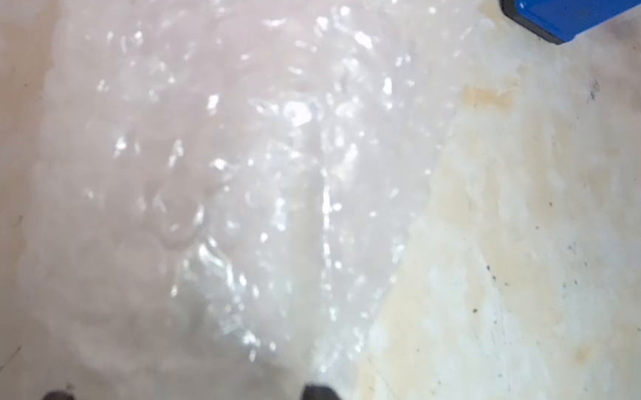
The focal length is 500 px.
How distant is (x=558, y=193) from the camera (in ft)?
1.069

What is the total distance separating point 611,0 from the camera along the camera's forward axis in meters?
0.313

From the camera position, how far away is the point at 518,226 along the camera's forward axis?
0.289 m

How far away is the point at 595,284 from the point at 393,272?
6.73 inches

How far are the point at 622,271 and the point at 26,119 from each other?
356 millimetres

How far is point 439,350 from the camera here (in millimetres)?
228

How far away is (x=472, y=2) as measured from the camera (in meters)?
0.296

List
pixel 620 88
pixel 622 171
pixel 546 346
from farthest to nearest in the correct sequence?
pixel 620 88, pixel 622 171, pixel 546 346

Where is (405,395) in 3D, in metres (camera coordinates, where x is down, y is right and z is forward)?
(0.066, 0.028, 0.210)

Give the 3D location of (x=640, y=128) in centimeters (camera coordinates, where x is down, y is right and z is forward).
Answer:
(-5.4, 22.3, 43.7)

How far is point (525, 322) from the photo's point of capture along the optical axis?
0.278m

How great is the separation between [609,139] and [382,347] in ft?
0.871

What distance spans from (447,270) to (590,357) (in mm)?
122

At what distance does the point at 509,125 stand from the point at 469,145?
0.141 ft

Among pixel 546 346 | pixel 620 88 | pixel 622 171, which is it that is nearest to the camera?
pixel 546 346

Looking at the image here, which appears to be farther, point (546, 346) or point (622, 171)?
point (622, 171)

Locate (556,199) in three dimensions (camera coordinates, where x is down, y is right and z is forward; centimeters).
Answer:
(-0.3, 12.4, 32.3)

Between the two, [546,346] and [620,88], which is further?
[620,88]

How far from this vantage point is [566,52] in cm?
37.0

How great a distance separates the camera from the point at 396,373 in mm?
208

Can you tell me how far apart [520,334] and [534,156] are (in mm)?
93

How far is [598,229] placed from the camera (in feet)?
1.161
